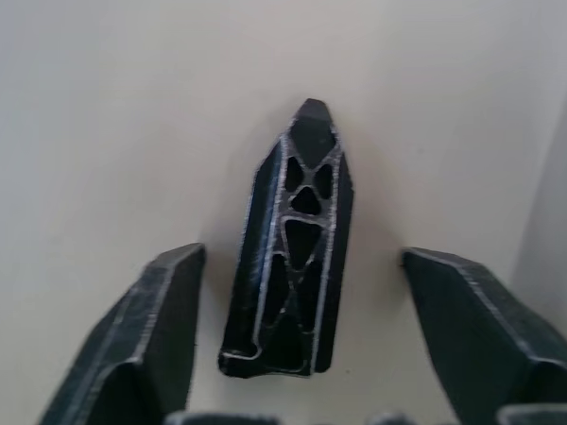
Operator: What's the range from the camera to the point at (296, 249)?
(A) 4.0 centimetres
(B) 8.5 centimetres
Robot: (B)
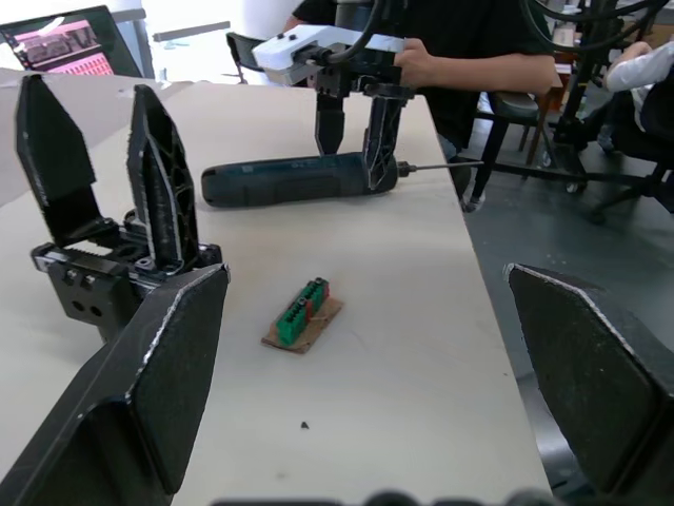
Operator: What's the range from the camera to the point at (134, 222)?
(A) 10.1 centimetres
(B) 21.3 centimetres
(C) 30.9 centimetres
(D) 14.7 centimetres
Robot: (B)
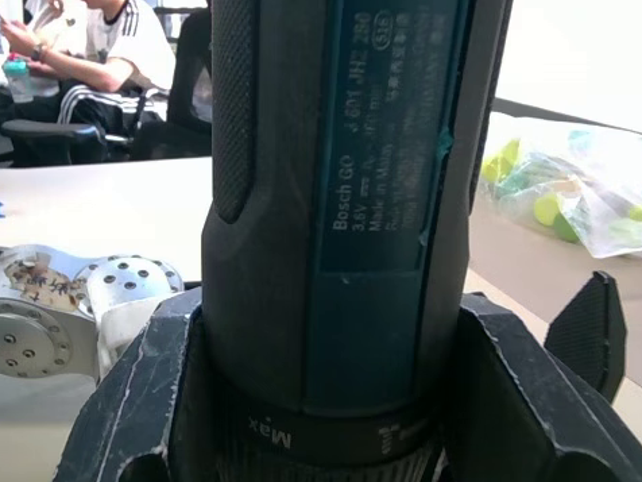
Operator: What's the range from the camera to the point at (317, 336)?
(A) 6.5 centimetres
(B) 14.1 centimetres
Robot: (A)
